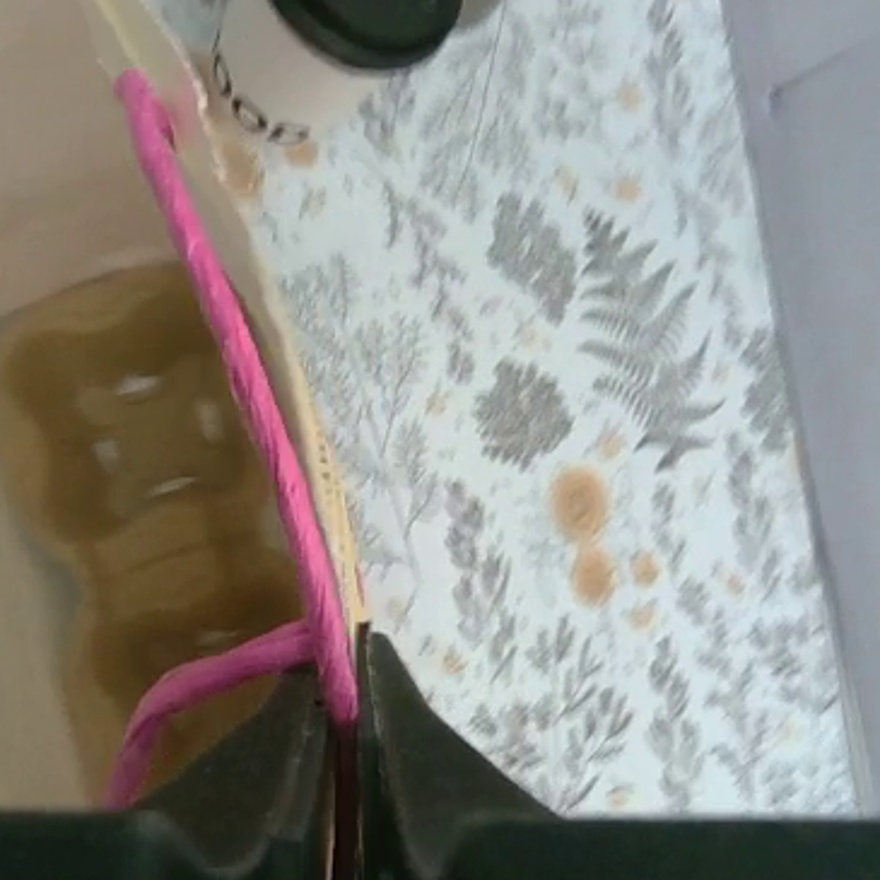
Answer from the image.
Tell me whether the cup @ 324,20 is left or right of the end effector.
left
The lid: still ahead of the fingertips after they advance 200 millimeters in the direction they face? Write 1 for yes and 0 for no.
1
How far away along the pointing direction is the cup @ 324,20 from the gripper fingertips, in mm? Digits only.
290
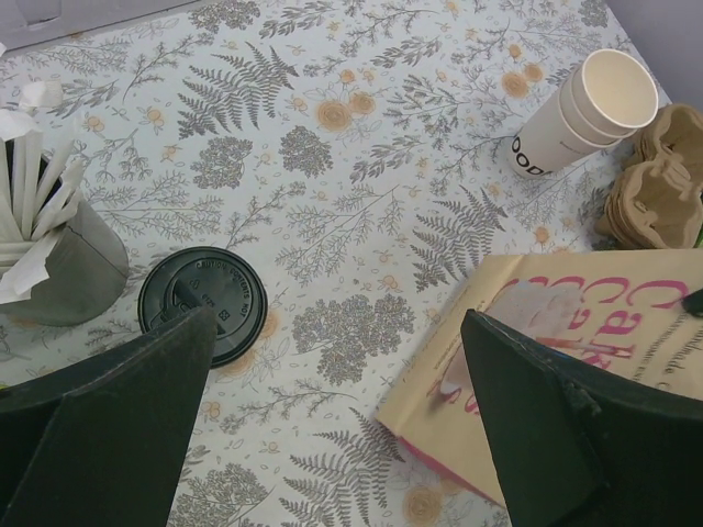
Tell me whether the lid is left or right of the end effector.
left
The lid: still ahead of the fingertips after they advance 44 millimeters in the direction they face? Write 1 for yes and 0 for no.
1
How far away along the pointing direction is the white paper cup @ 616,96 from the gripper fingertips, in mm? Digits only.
320
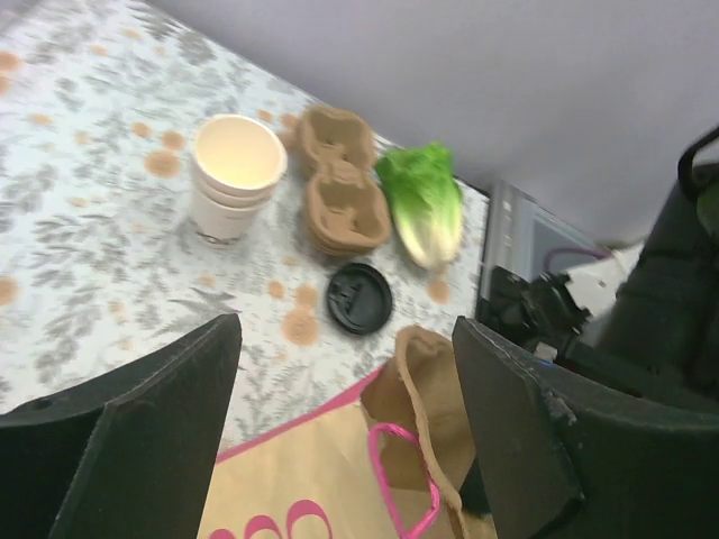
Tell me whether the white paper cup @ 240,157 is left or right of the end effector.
left
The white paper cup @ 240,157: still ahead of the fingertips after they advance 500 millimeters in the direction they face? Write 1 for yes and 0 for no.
0
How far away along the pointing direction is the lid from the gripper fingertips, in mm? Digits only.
263
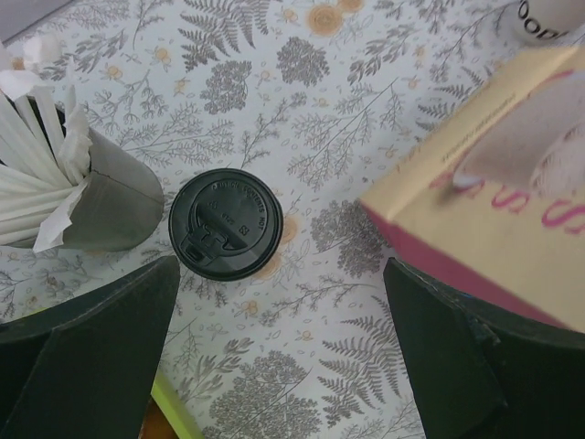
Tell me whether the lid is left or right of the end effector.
left
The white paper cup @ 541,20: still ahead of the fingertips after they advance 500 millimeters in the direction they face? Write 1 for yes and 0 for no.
0
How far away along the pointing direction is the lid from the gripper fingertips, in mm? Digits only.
95
